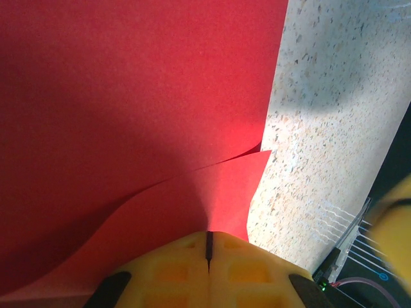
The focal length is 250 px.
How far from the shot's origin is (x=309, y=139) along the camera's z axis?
136mm

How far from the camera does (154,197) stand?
67 millimetres

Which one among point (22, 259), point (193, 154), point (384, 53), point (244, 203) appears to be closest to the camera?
point (22, 259)

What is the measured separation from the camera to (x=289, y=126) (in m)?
0.112

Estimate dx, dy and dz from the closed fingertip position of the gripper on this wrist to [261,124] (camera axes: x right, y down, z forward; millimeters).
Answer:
(20, -45, 0)

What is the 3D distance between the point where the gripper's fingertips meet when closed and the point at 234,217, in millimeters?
18

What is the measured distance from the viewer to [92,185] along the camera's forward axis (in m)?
0.053

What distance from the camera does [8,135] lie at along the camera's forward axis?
0.038 meters

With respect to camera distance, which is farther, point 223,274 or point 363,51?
point 363,51

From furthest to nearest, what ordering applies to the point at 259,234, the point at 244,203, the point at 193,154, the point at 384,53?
1. the point at 384,53
2. the point at 259,234
3. the point at 244,203
4. the point at 193,154

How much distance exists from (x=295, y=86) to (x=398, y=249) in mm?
66

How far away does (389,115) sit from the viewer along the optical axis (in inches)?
12.32

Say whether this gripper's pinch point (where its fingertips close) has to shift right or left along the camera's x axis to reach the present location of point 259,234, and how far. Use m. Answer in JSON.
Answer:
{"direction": "right", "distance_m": 0.028}

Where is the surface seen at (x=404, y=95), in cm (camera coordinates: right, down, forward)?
(28.1, -8.1, 34.9)

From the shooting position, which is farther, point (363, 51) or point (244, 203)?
point (363, 51)

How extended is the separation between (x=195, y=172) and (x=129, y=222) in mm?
24

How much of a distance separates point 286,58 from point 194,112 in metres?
0.046

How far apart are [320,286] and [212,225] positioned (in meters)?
0.339

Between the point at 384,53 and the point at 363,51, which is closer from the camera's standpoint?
the point at 363,51

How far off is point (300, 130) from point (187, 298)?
0.312ft

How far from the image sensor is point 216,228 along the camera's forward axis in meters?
0.098

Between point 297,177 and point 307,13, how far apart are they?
0.088m

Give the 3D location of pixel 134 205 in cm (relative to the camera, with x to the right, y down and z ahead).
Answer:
(-1.8, 1.3, 6.3)

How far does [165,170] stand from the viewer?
0.067 m

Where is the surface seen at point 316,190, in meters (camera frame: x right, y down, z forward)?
(0.084, 0.028, 0.189)

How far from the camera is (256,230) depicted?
131 millimetres

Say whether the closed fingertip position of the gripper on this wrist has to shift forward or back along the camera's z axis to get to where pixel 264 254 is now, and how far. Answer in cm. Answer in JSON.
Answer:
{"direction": "back", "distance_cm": 2.0}
